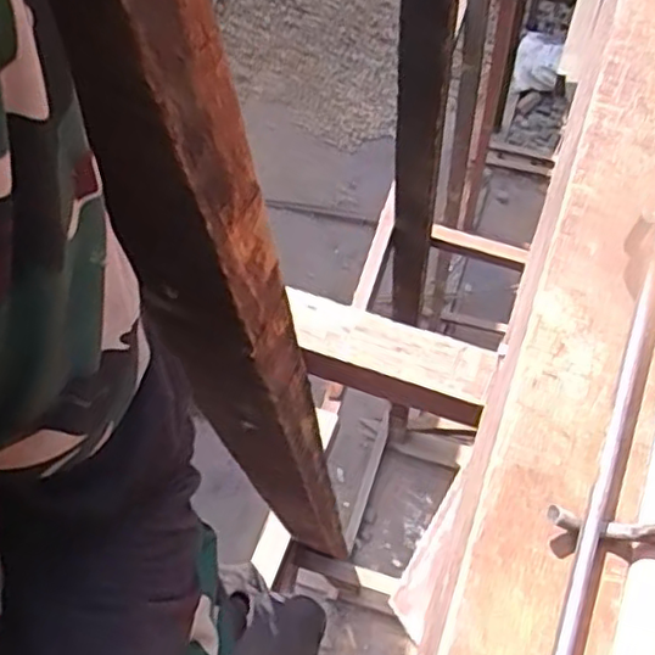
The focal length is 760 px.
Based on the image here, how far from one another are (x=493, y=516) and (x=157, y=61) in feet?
0.832

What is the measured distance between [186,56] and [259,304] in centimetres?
17.1

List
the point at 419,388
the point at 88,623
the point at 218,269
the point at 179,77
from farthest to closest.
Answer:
the point at 419,388, the point at 218,269, the point at 88,623, the point at 179,77

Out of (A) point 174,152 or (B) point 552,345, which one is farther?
(B) point 552,345

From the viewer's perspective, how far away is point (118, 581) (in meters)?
0.291

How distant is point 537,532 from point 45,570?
0.217m

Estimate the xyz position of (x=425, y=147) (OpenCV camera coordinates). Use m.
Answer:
(0.160, -0.286, 1.223)

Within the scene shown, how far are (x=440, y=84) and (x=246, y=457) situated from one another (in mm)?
605

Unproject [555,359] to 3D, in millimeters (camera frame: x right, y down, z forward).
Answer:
(120, 17, 389)

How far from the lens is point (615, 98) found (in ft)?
1.490

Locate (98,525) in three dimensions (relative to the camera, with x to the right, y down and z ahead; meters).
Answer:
(-0.082, 0.071, 0.278)

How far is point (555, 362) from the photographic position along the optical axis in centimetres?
38.9

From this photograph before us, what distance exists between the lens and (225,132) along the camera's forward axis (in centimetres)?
27.8

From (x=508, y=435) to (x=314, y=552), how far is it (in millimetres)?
1063

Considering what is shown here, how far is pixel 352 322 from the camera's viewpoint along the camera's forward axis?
1.797 ft

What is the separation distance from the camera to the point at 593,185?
1.412 feet

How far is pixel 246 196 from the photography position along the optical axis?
1.041ft

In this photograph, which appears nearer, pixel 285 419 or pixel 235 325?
pixel 235 325

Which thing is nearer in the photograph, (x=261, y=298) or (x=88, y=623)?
(x=88, y=623)

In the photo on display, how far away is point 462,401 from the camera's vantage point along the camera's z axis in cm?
52.3

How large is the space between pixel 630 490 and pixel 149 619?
0.231 meters

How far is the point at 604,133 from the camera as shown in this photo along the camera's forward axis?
442 millimetres

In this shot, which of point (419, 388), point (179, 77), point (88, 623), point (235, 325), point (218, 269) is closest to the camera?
point (179, 77)
